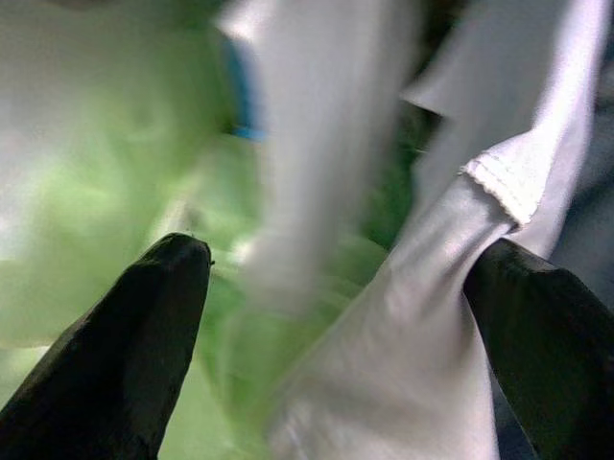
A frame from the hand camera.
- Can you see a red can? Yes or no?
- no
- From this vantage point, how far off is the spot at pixel (483, 218), in millimeters?
- 86 millimetres
